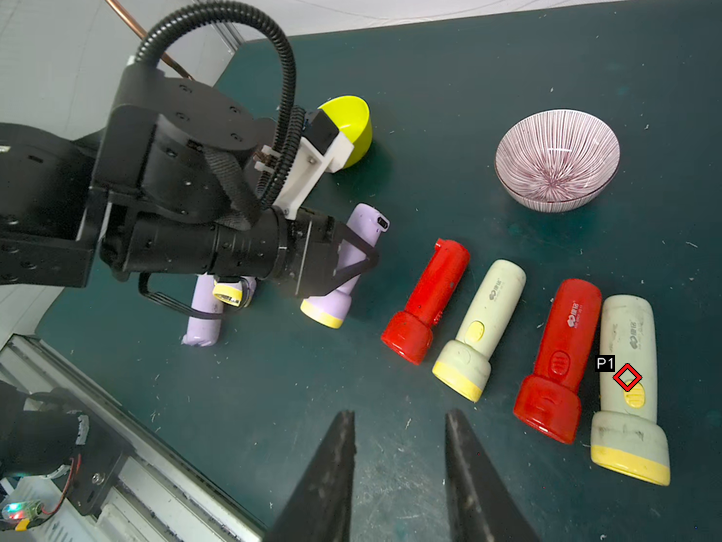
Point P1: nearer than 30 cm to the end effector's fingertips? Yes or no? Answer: Yes.
